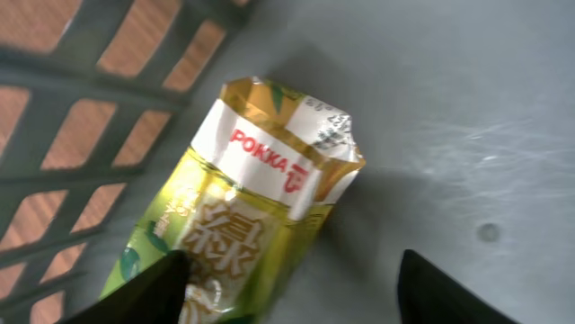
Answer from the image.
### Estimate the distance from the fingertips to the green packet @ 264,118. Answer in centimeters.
About 4.8 cm

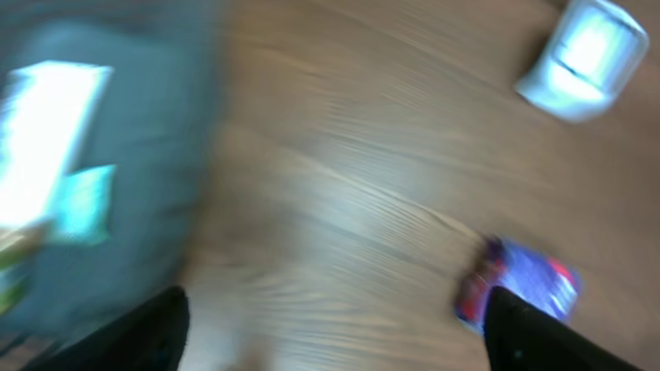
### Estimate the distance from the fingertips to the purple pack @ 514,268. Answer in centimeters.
About 40.7 cm

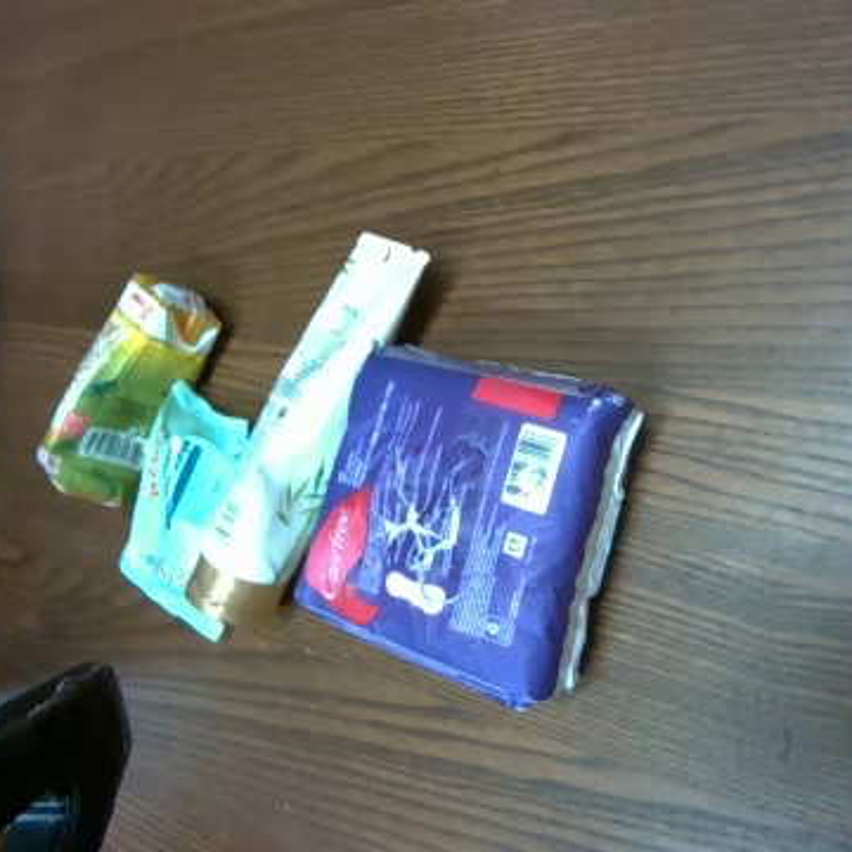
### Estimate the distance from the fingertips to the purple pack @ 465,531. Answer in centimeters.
About 21.3 cm

